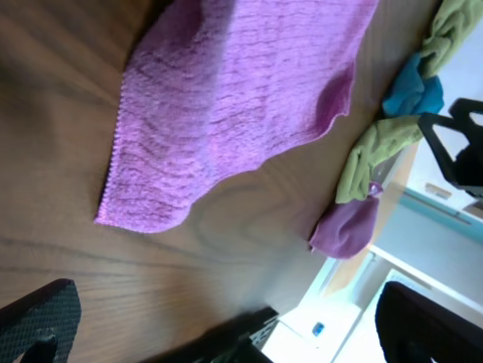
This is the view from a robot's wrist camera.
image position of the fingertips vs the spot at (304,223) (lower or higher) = lower
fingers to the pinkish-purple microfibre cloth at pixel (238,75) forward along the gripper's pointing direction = 14.2 cm
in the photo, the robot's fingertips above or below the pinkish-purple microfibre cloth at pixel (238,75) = below
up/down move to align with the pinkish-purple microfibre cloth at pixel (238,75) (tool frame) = 4.2 cm up
